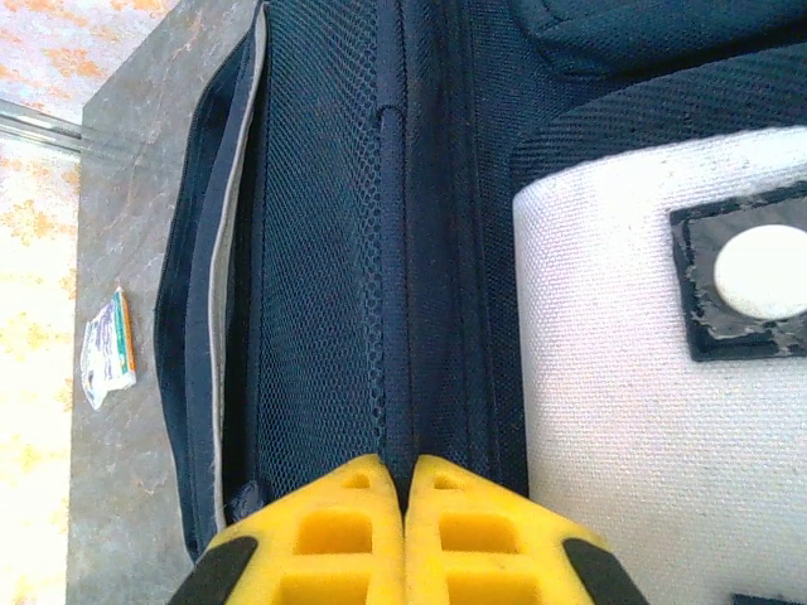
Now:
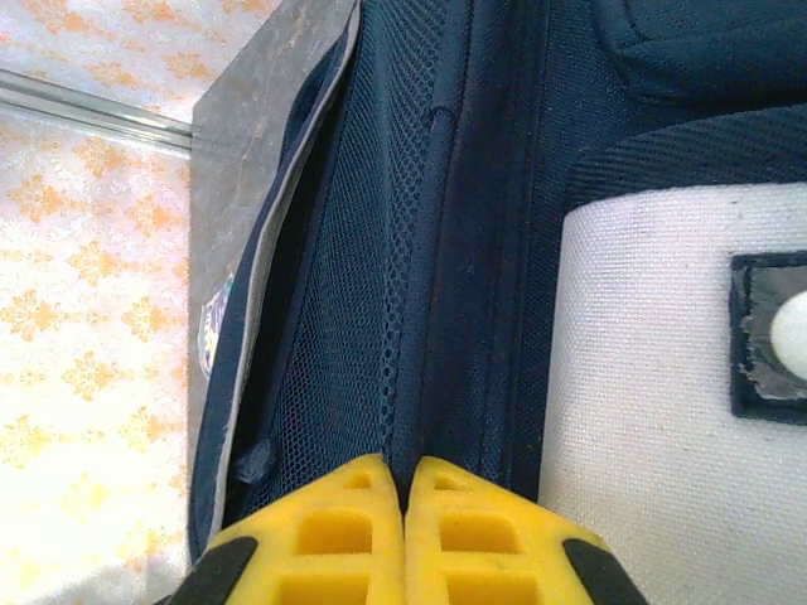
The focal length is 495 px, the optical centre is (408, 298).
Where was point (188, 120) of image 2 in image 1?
[77, 121]
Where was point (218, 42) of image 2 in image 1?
[108, 39]
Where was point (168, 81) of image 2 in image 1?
[51, 77]
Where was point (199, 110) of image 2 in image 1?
[90, 111]
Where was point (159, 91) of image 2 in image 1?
[41, 87]
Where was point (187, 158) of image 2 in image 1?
[76, 161]
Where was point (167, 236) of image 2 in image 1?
[50, 245]
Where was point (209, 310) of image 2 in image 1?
[95, 327]
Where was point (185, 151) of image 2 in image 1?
[74, 154]
